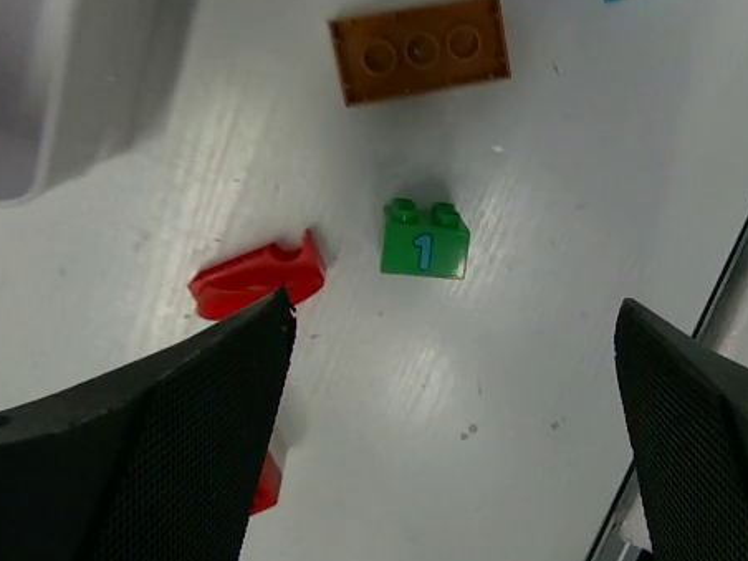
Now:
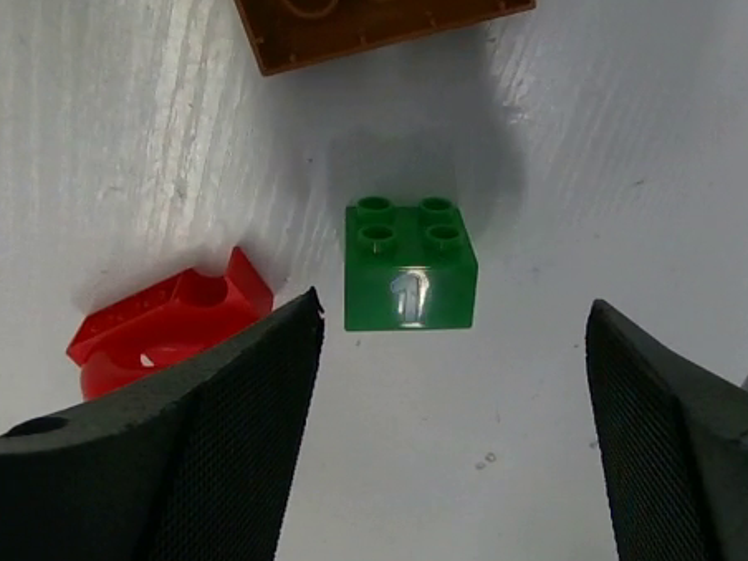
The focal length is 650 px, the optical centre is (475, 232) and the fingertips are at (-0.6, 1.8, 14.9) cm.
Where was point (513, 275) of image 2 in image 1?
[495, 269]
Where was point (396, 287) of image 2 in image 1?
[418, 242]
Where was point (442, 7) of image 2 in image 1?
[456, 75]
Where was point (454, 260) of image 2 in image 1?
[454, 229]
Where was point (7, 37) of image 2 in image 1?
[197, 77]
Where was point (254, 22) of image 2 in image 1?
[344, 75]
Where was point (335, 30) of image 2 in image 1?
[391, 84]
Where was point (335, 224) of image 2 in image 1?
[375, 216]
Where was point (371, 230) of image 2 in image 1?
[402, 207]
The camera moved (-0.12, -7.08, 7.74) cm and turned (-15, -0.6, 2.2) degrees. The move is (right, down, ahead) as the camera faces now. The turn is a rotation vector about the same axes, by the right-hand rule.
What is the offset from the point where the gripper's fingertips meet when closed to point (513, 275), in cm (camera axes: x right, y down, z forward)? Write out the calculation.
In image 1: (495, 269)
Lens distortion: small
Corrected for the turn = (495, 269) rotated by (15, 0.6, -2.2) degrees = (500, 96)
Shift in y = 96 - 275 = -179 px
Pixels from centre = 96 - 232 = -136 px
Depth = (focal length * move down - pixels from centre * move ahead) / shift = (650 * (-7.08) - (-136) * 7.74) / (-179) = (-4602 - (-1052.64)) / (-179) = -3549.36 / (-179) = 19.8 cm
Right of the camera = (x - centre x) * depth / focal length = (513 - 475) * 19.8 / 650 = 1.2 cm
Down from the camera = (y - centre y) * depth / focal length = (275 - 232) * 19.8 / 650 = 1.3 cm
Offset = (right, down, depth) - fingertips = (1.2, 1.3, 19.8) - (-0.6, 1.8, 14.9) = (1.8, -0.5, 4.9) cm
Between the fingers? no
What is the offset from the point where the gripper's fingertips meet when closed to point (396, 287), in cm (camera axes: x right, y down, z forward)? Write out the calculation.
In image 1: (418, 242)
Lens distortion: small
Corrected for the turn = (418, 242) rotated by (15, 0.6, -2.2) degrees = (420, 71)
Shift in y = 71 - 287 = -216 px
Pixels from centre = 71 - 232 = -161 px
Depth = (focal length * move down - pixels from centre * move ahead) / shift = (650 * (-7.08) - (-161) * 7.74) / (-216) = (-4602 - (-1246.14)) / (-216) = -3355.86 / (-216) = 15.5 cm
Right of the camera = (x - centre x) * depth / focal length = (396 - 475) * 15.5 / 650 = -1.9 cm
Down from the camera = (y - centre y) * depth / focal length = (287 - 232) * 15.5 / 650 = 1.3 cm
Offset = (right, down, depth) - fingertips = (-1.9, 1.3, 15.5) - (-0.6, 1.8, 14.9) = (-1.3, -0.5, 0.6) cm
Between the fingers? maybe
